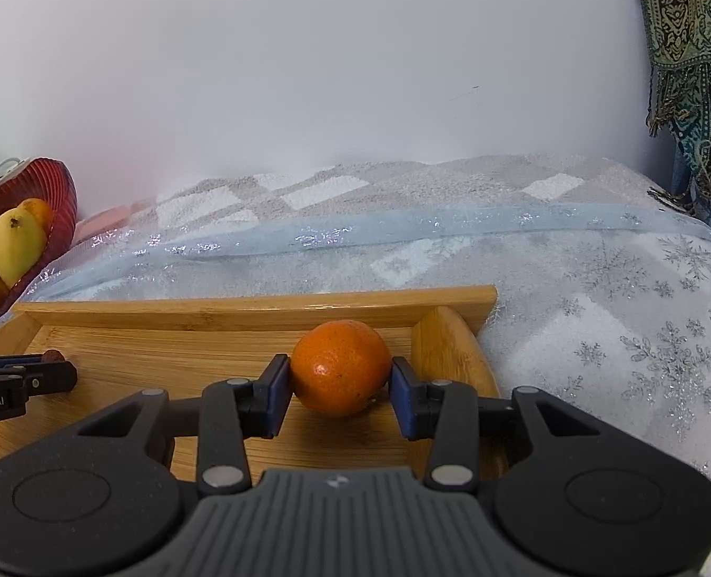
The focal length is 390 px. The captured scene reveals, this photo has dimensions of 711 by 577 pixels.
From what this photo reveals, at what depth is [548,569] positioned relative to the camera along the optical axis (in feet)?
0.123

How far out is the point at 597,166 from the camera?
0.370 metres

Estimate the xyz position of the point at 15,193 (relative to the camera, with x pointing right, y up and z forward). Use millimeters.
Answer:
(-476, 127, 382)

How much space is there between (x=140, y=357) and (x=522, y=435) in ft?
0.703

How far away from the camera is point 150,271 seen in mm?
291

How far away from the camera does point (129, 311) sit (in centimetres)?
22.7

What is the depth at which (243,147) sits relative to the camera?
481 millimetres

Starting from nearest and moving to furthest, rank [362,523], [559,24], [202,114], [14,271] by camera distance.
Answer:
[362,523] < [14,271] < [559,24] < [202,114]

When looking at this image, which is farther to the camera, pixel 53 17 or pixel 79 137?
pixel 79 137

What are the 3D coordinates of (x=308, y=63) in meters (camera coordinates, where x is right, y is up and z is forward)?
(-0.053, 0.263, 0.404)

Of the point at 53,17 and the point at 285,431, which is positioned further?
the point at 53,17

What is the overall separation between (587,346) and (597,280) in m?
0.060

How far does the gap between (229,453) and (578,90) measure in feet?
1.679

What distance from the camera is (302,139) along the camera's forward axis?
469mm

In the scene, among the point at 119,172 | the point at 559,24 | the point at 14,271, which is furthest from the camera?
the point at 119,172

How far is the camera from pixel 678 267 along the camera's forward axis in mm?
212

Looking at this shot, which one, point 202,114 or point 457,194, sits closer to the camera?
point 457,194

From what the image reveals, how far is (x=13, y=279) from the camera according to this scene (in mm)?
292

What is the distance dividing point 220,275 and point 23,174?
15.55 inches

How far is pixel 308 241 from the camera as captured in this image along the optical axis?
29.2 cm

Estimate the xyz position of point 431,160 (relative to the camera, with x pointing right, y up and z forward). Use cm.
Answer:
(9.6, 16.0, 47.0)

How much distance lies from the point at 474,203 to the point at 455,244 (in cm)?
6.2

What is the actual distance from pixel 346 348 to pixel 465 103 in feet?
1.308
